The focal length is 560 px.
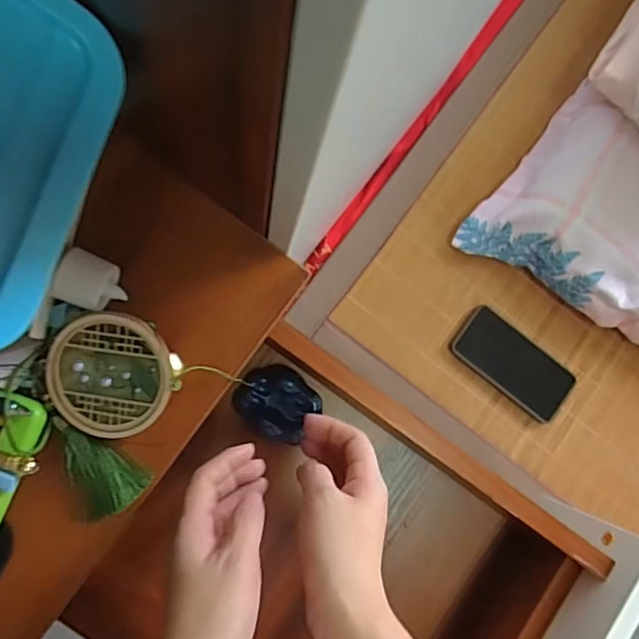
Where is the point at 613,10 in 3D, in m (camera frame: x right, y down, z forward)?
(0.450, -0.472, 0.858)

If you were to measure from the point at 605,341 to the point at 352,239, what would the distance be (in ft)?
1.27

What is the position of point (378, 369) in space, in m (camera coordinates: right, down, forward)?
(0.076, 0.065, 0.723)

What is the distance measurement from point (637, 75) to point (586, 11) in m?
0.23

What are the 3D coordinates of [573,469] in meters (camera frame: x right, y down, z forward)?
(0.341, 0.201, 0.754)

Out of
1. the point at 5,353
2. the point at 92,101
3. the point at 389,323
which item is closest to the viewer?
the point at 92,101

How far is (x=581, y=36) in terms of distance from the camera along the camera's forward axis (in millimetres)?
837

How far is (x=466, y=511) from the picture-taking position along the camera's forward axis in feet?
1.88

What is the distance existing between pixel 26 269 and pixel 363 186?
0.56 meters

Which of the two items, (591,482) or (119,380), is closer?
(119,380)

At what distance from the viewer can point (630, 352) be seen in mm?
786

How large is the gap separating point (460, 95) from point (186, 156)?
0.53 meters

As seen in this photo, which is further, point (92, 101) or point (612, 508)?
point (612, 508)

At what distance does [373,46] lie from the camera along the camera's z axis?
71.5 cm

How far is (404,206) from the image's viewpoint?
29.57 inches

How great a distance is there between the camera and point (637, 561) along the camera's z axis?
45.0cm

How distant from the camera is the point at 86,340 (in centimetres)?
36.1

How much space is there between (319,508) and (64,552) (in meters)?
0.17

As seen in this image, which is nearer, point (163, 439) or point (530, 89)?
point (163, 439)

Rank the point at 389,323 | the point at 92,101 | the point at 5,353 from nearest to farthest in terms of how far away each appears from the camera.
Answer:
the point at 92,101, the point at 5,353, the point at 389,323

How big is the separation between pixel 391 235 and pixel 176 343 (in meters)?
0.42

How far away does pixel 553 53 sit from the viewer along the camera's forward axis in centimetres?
82.2

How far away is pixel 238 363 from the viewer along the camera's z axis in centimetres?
39.6
